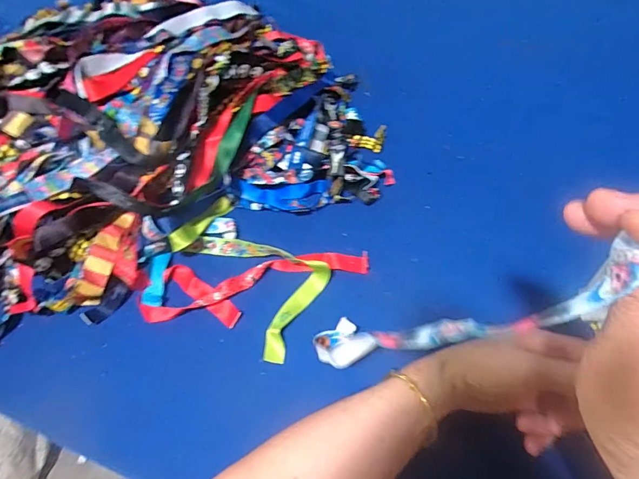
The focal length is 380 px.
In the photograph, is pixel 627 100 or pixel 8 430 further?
pixel 8 430

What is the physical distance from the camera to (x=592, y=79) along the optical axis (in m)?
0.674

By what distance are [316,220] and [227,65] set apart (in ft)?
0.666

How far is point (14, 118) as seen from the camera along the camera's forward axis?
0.395m

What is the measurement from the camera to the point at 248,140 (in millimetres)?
456

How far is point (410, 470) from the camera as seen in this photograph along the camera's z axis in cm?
39.6

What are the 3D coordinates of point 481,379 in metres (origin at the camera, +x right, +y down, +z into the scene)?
(0.132, 0.114, 0.311)

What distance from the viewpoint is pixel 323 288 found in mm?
420

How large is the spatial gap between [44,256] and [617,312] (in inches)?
18.08

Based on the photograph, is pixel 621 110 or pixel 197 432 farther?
pixel 621 110

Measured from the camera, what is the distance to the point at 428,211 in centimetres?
47.1

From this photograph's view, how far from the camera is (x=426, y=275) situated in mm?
436

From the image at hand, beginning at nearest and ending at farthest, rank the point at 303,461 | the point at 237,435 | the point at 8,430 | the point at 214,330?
the point at 303,461, the point at 237,435, the point at 214,330, the point at 8,430

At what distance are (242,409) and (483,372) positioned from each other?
0.224m

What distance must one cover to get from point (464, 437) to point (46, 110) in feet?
1.826

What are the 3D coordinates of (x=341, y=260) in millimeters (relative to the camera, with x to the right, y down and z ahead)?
(25, 24, 434)

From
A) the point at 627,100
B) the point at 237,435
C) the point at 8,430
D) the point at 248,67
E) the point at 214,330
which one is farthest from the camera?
the point at 8,430

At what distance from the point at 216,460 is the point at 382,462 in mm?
158

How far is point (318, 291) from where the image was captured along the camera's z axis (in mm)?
420

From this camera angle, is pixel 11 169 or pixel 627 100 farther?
pixel 627 100

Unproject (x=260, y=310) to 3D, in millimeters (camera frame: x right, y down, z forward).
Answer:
(-63, 76, 407)

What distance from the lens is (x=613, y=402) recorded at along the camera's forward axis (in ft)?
0.584

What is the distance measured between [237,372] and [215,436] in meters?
0.060
